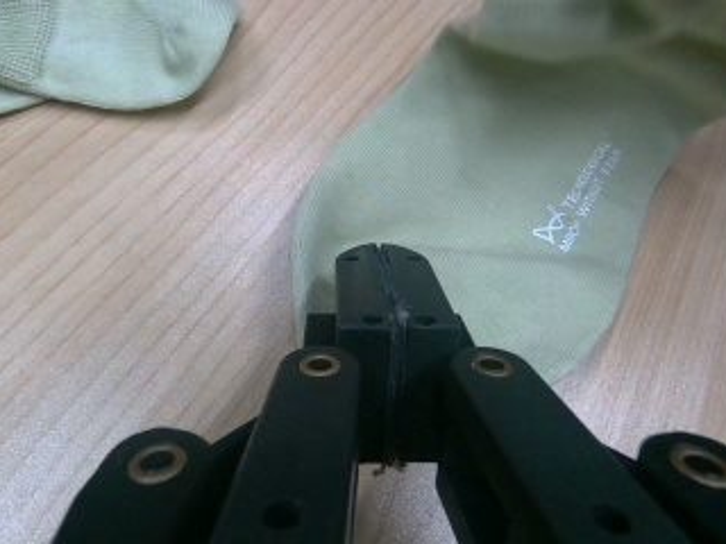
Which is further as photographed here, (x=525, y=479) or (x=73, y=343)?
(x=73, y=343)

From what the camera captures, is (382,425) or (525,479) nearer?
(525,479)

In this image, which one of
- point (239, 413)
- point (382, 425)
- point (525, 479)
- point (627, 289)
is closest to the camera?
point (525, 479)

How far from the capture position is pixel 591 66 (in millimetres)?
149

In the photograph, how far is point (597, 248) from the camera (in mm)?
114

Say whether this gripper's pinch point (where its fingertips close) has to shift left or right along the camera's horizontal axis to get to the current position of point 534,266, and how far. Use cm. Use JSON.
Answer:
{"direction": "right", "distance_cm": 3.3}

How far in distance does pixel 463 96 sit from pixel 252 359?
9.3 cm

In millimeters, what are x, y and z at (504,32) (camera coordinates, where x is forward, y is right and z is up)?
(149, 42, 72)

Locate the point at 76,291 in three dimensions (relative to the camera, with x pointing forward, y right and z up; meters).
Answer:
(0.106, -0.065, -0.004)

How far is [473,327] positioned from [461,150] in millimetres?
49

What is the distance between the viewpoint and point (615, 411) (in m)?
0.110

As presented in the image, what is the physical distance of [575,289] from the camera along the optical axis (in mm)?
106

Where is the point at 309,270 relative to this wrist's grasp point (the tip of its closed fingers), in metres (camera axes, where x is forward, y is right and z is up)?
(-0.010, -0.014, 0.007)

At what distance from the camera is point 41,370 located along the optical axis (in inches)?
3.79

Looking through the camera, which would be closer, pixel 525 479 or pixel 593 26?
pixel 525 479

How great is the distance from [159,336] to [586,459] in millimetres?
84

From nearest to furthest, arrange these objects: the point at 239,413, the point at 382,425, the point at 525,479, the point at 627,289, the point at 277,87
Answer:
1. the point at 525,479
2. the point at 382,425
3. the point at 239,413
4. the point at 627,289
5. the point at 277,87

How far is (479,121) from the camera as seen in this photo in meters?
0.134

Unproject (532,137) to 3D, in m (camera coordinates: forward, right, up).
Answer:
(0.133, 0.045, 0.036)

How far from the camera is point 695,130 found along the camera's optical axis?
15.7 cm

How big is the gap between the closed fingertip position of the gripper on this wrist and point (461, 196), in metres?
0.032

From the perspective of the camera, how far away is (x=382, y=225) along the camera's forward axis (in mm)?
108

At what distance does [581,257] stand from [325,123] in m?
0.077

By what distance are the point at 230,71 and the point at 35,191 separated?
0.066 metres

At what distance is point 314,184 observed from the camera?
0.110m

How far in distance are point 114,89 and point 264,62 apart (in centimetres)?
4.6

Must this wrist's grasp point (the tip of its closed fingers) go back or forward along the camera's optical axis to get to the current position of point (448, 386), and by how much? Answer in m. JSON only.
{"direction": "back", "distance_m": 0.042}
